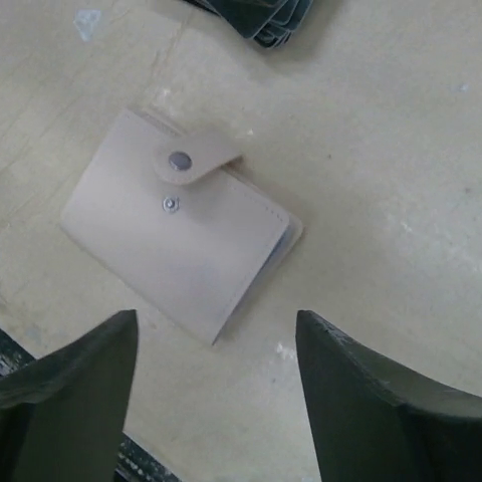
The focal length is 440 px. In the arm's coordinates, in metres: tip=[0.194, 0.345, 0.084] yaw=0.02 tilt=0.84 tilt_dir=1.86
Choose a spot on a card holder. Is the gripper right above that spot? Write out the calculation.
Card holder: pixel (176, 223)
Spot straight below the gripper: (257, 298)
Offset right in the image ~ -0.039 m
Offset up in the image ~ 0.037 m
Image right, in the arm's axes = (cos(yaw), sin(yaw)) = (cos(0.02), sin(0.02)) = (1.000, 0.020)
Image up, in the arm's axes = (-sin(yaw), cos(yaw)) = (-0.020, 1.000)
Move = offset right * image right + offset up * image up = -0.039 * (1.000, 0.020) + 0.037 * (-0.020, 1.000) = (-0.040, 0.036) m
Target = tip + move = (0.194, 0.345) + (-0.040, 0.036) = (0.154, 0.381) m
Distance to move = sqrt((-0.040)**2 + 0.036**2) = 0.054 m
Lined up (within 0.02 m)? 0.054 >= 0.02, so no
